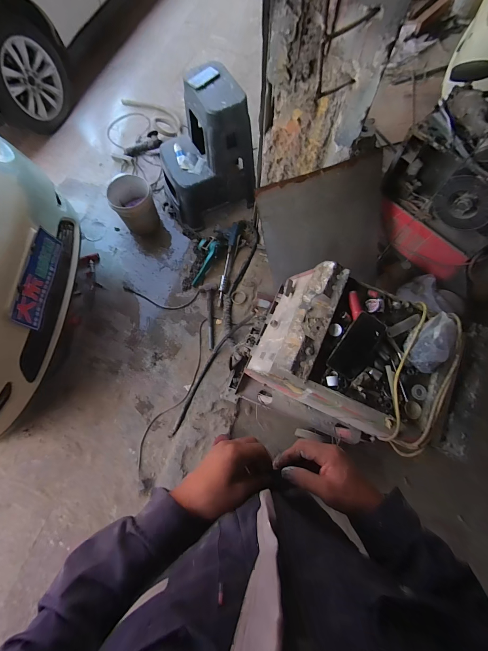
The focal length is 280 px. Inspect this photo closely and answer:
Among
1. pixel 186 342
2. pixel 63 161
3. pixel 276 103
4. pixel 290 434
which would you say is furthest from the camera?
pixel 63 161

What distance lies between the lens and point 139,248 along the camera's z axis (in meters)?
1.812

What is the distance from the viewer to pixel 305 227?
4.089 feet

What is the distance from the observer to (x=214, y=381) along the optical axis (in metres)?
1.523

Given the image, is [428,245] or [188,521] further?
[428,245]

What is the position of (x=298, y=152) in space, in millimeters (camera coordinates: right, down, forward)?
(242, -767, 1239)

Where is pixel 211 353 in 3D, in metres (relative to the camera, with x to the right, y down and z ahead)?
(-0.181, 0.156, 1.571)

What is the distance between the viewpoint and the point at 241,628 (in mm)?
202

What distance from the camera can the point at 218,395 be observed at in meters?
1.497

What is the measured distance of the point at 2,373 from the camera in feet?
3.605

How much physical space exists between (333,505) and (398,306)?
53.7cm

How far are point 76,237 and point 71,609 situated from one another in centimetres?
156.4

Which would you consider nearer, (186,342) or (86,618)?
(86,618)

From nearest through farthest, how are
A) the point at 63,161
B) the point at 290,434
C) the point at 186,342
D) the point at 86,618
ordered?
1. the point at 86,618
2. the point at 290,434
3. the point at 186,342
4. the point at 63,161

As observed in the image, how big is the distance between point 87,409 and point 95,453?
0.757 feet

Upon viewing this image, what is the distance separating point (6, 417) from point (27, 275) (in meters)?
0.595

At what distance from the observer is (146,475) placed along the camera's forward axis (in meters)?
1.401

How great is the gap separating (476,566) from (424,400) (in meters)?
1.203

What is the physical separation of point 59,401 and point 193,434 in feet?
2.482

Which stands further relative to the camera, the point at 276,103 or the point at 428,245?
the point at 428,245

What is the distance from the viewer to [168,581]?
0.269 meters

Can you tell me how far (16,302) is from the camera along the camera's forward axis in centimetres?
108.2

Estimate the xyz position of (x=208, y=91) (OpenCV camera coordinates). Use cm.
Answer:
(-17.1, -111.9, 133.9)
